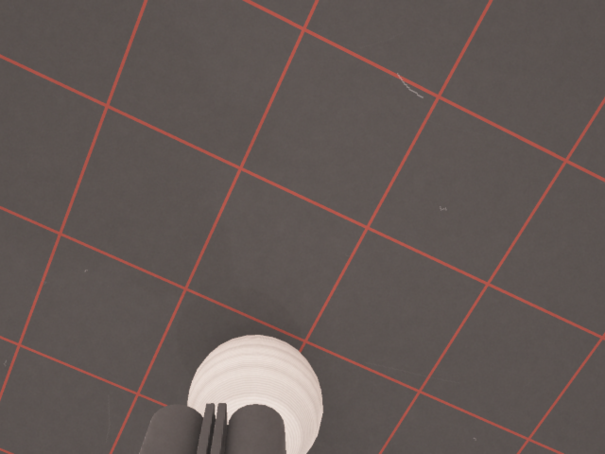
depth from camera for the ball
[inches] Just the number.
Answer:
4.9
The surface at column 147, row 412, left of the hand or right of it?
Answer:
left
I need the approach-axis distance from the fingertips to the surface at column 604, row 325. [inches] Just the number.
Answer:
2.2
Where along the depth axis is the surface at column 147, row 412, counting from the camera in inches? Just the number.
Answer:
6.6
In order to align with the surface at column 604, row 325, should the arm translate left or right?
Answer:
right
